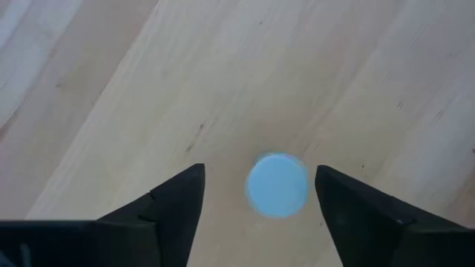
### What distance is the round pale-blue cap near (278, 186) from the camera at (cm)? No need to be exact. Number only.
10

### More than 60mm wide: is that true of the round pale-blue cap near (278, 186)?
no

